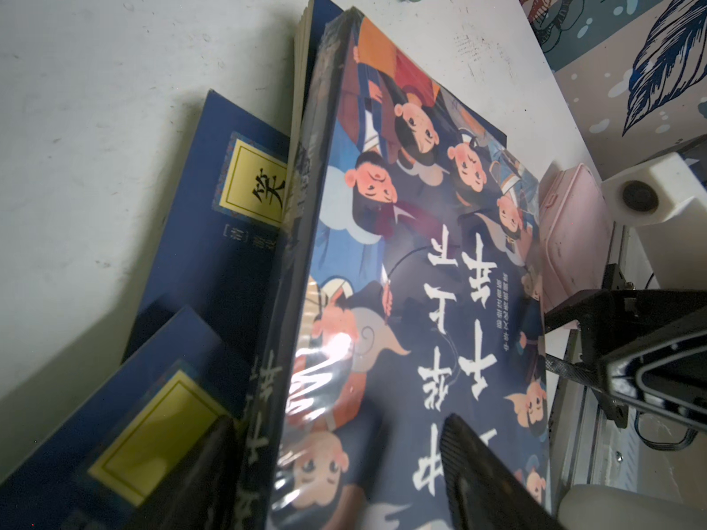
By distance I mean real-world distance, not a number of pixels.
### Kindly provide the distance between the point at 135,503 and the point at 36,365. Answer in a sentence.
The 3D distance between the point at 135,503 and the point at 36,365 comes to 5.2 cm.

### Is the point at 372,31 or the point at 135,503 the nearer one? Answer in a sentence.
Between the point at 372,31 and the point at 135,503, the one more in the foreground is the point at 135,503.

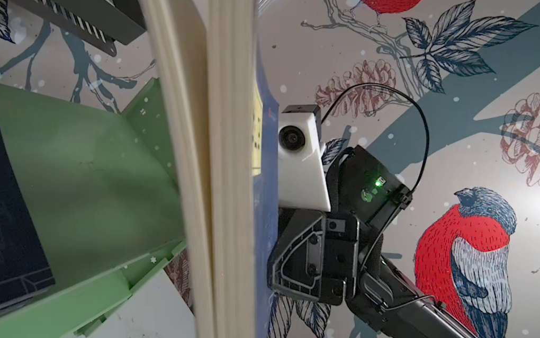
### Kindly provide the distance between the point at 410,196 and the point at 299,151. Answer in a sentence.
The 3D distance between the point at 410,196 and the point at 299,151 comes to 15.1 cm.

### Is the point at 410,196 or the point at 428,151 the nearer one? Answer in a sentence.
Between the point at 410,196 and the point at 428,151, the one more in the foreground is the point at 410,196.

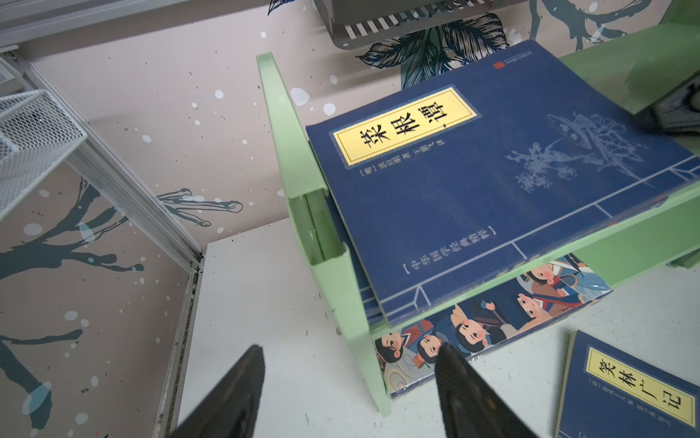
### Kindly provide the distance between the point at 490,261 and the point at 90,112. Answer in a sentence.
The 3D distance between the point at 490,261 and the point at 90,112 comes to 56.5 cm.

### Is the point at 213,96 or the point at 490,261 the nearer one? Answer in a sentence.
Between the point at 213,96 and the point at 490,261, the one more in the foreground is the point at 490,261.

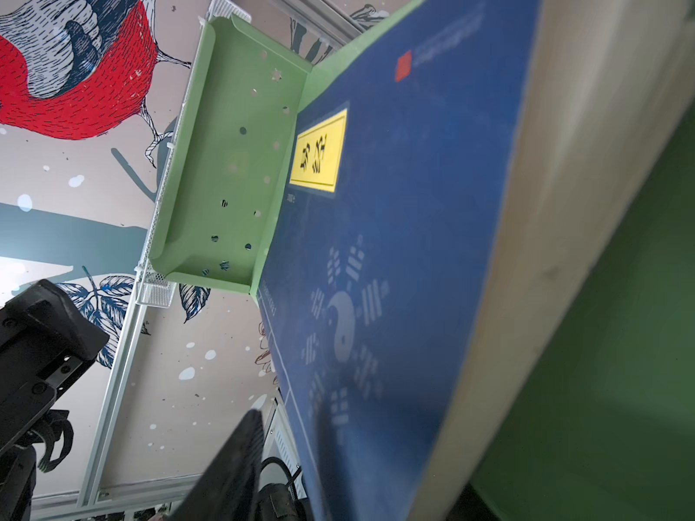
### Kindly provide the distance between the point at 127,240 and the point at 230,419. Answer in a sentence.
The 3D distance between the point at 127,240 and the point at 230,419 comes to 47.7 cm.

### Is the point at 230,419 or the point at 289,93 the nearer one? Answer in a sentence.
Between the point at 230,419 and the point at 289,93, the one more in the foreground is the point at 289,93.

